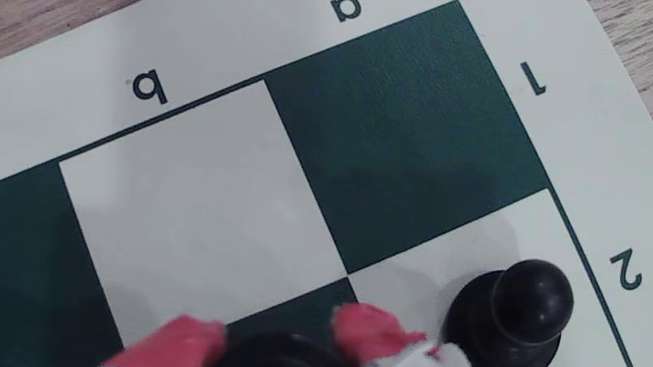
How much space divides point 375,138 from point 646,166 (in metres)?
0.048

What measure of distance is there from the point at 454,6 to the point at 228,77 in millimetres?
42

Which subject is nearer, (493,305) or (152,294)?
(493,305)

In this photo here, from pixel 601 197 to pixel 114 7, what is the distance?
92 millimetres

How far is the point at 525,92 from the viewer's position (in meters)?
0.168

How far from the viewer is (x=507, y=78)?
0.169 meters

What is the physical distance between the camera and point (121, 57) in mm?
171

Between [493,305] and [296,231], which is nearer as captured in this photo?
[493,305]

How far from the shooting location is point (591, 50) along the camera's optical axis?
17.0cm

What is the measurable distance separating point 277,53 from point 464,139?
3.5 cm

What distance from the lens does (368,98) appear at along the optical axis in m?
0.168

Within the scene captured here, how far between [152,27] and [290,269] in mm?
50

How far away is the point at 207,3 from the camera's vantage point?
0.173m

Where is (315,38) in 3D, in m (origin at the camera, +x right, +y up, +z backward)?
(-0.002, 0.025, -0.171)

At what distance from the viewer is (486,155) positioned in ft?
0.540

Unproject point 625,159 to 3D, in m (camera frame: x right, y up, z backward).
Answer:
(0.052, 0.004, -0.164)

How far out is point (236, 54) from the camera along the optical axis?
0.171 metres

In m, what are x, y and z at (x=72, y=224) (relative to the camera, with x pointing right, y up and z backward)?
(-0.042, -0.007, -0.162)

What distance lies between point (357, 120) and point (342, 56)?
12 mm

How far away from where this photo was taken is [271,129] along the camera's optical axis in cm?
16.6
